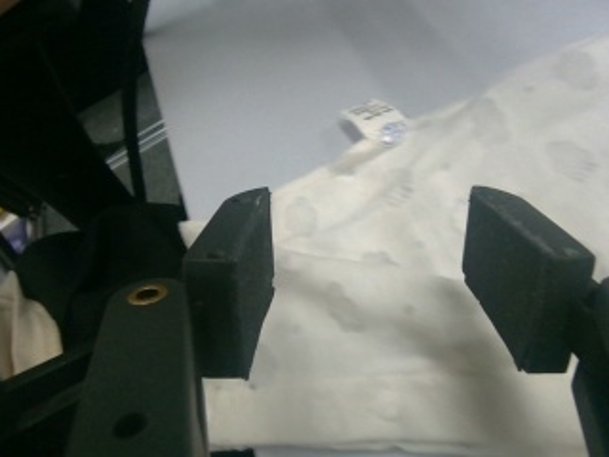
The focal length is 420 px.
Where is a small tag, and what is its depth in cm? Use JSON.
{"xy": [377, 119], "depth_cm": 19.1}
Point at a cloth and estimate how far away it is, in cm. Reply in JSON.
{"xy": [602, 134], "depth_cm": 15.4}
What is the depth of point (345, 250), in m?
0.17
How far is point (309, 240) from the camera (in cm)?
17.4
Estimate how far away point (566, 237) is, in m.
0.08
